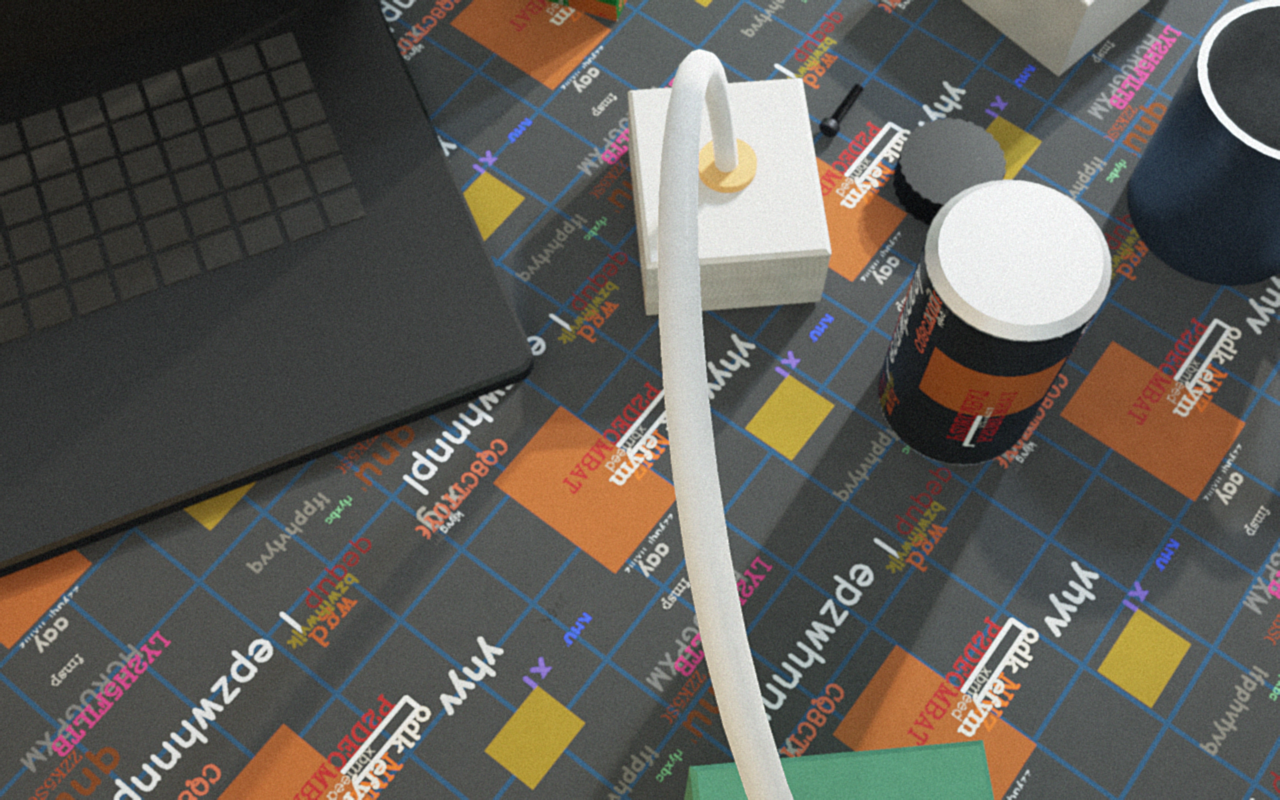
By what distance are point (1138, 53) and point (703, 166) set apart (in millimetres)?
241

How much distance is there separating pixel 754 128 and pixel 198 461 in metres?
0.274

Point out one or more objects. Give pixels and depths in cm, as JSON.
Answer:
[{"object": "cap", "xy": [944, 165], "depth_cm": 65.7}, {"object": "can", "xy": [991, 319], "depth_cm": 50.7}]

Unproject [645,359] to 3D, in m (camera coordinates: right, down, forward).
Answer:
(0.002, -0.018, 0.636)

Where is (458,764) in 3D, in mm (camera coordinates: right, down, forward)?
(-70, 140, 563)

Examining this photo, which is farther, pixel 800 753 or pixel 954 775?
pixel 800 753

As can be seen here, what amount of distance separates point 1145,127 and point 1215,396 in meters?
0.140

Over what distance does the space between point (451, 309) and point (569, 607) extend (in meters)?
0.141

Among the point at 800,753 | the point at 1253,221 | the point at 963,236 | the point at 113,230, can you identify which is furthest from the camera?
the point at 113,230

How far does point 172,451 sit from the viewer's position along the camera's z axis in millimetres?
605

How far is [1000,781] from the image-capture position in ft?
1.838

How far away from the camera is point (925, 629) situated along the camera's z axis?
58.5cm

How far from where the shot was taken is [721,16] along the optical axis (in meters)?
0.716

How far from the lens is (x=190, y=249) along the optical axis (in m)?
0.645

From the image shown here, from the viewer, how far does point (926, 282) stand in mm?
524

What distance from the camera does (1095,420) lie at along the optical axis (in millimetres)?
624

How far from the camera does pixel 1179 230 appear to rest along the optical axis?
0.635 meters

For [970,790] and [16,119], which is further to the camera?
[16,119]
